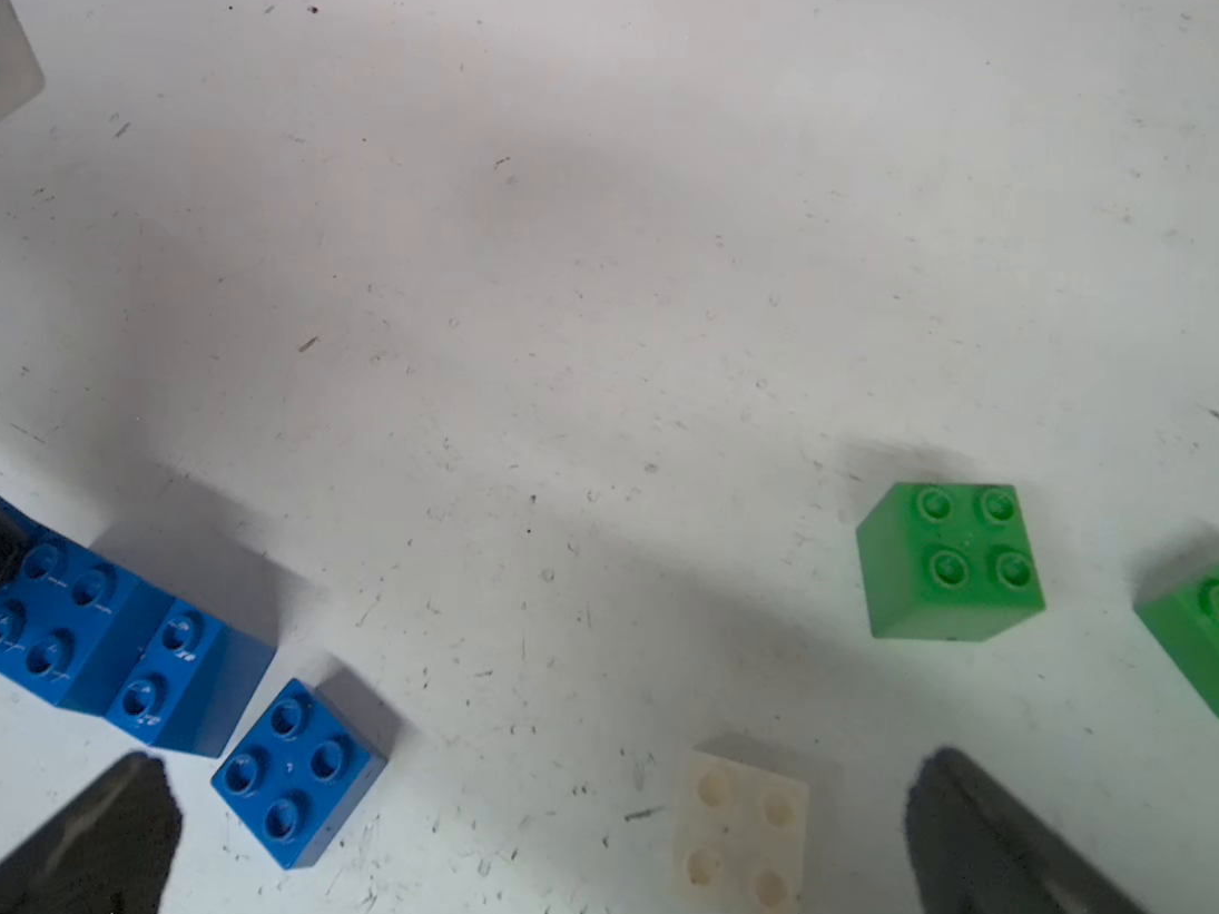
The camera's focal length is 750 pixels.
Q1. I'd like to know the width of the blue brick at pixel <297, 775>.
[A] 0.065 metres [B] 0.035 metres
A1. B

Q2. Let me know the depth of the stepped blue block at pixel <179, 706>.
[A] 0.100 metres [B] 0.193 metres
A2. B

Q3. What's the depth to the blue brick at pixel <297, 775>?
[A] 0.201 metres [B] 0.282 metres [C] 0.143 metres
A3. A

